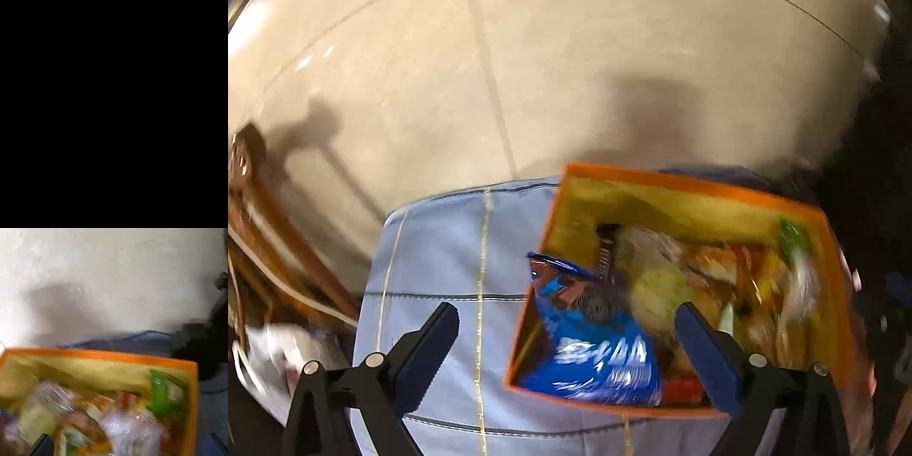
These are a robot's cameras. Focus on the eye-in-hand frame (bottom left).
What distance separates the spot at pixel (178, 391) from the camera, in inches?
Roughly 8.8 in

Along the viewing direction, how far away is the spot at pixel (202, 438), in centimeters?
Roughly 23.3 cm

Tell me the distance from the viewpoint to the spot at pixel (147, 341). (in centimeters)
Roughly 35.4 cm

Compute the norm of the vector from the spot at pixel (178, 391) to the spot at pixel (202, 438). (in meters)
Roughly 0.097 m

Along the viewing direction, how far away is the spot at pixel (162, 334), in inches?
Roughly 13.9 in

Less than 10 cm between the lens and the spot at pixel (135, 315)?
No

